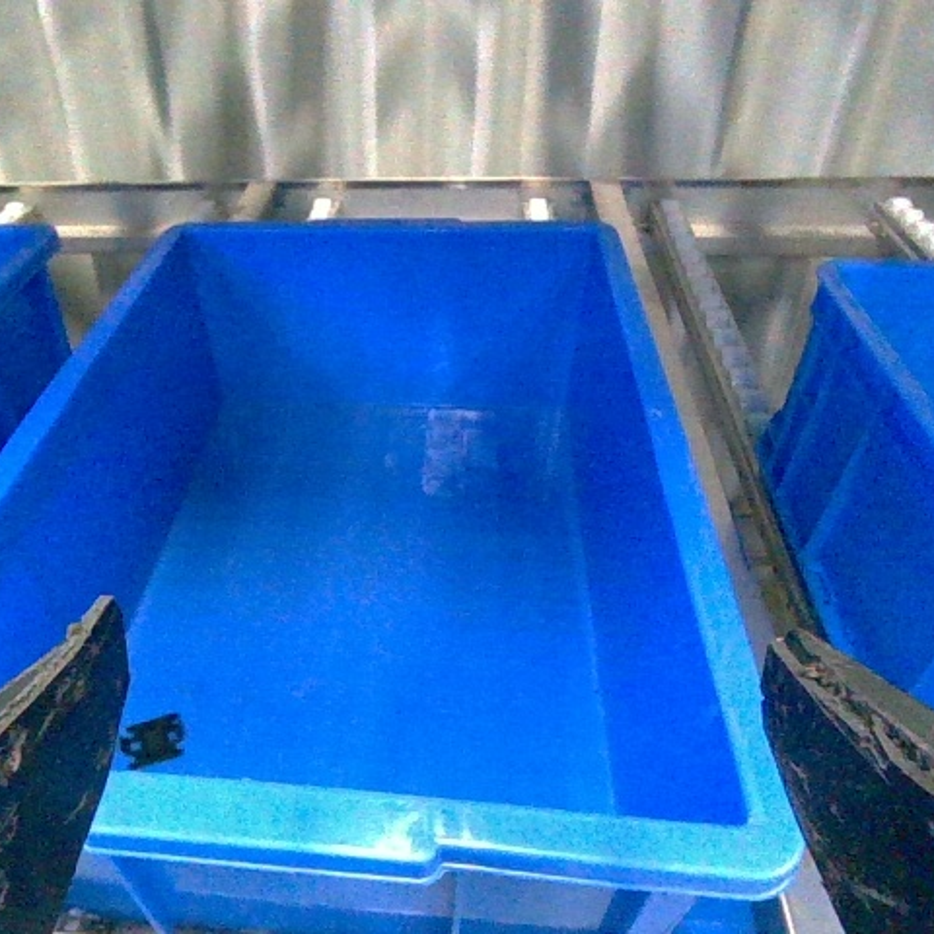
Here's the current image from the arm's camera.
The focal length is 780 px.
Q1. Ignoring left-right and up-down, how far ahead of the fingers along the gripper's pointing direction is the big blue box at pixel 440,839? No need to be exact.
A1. 3 inches

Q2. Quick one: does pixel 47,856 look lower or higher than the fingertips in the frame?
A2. Lower

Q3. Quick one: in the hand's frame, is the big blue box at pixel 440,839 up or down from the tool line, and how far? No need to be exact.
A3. Down: 6 inches

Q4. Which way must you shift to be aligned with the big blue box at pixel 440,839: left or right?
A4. Right

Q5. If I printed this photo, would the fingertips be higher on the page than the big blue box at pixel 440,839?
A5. Yes

